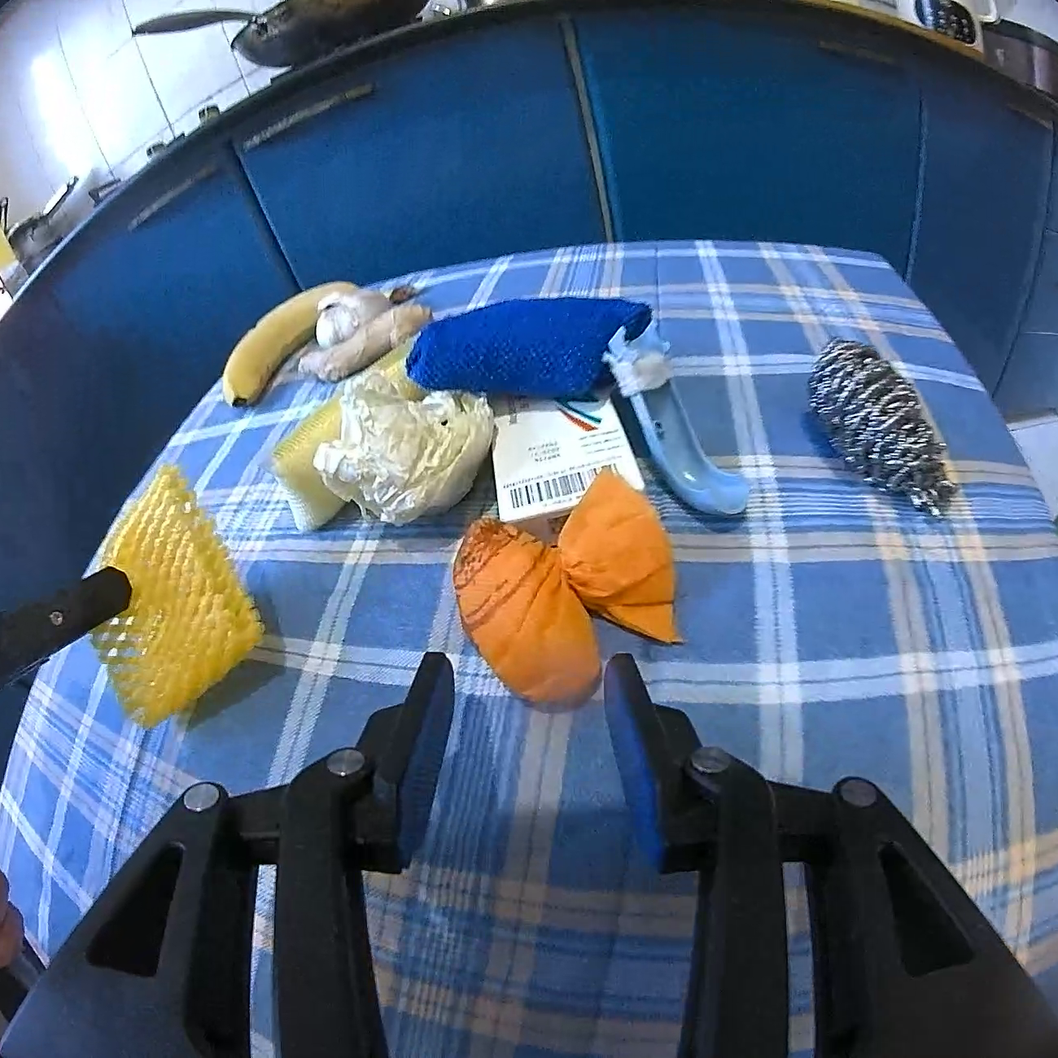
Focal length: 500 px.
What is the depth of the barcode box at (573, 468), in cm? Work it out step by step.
Physical span ≈ 5.1 cm
Edges: (494, 470), (637, 467)
Apparent span = √((637 − 494)² + (470 − 467)²) = 143 px
Distance = focal length × physical span / apparent span = 500 × 5.1 / 143 = 17.8 cm
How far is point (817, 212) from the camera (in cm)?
46.2
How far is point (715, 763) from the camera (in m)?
0.08
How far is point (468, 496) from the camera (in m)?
0.20
